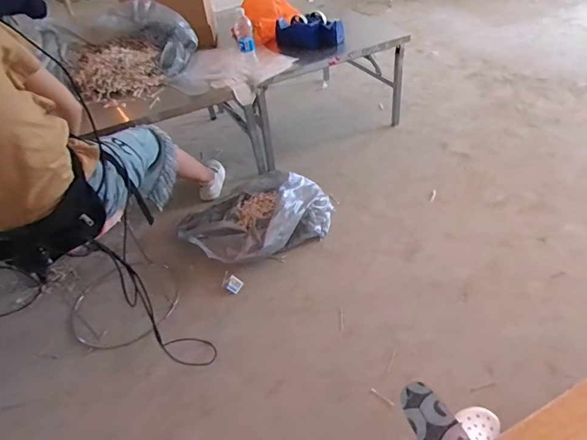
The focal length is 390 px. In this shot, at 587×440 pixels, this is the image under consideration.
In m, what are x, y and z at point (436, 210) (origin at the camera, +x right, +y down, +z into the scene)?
(0.587, -0.041, 1.552)

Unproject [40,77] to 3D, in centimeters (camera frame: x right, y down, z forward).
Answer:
(-56.3, -32.0, 93.2)

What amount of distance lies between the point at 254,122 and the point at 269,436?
114.4 centimetres

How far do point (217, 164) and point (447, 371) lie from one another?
48.69 inches

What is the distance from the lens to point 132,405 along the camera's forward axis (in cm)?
112.9

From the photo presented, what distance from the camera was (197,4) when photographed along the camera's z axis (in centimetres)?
169.1

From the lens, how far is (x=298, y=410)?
1053mm

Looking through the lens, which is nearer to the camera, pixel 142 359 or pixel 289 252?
pixel 142 359

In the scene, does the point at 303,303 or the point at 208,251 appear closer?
the point at 303,303

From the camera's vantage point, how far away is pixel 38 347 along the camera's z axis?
1280 mm

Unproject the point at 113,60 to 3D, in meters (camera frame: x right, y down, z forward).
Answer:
(-0.631, -0.568, 1.452)

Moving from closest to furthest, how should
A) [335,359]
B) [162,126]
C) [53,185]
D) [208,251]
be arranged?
[53,185]
[335,359]
[208,251]
[162,126]

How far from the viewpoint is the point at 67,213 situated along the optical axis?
0.882 m

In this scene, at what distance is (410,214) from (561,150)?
815 mm

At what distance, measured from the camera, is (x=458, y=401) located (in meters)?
1.003

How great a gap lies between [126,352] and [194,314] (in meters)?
0.225

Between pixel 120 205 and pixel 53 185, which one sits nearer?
pixel 53 185

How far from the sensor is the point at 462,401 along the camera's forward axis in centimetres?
100.1

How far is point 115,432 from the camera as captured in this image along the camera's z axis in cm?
108.3

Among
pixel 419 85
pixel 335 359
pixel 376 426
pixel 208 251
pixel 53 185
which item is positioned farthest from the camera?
pixel 419 85

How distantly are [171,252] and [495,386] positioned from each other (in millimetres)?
1191

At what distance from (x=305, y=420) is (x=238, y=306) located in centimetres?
42.8

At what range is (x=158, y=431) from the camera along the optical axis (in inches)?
41.69
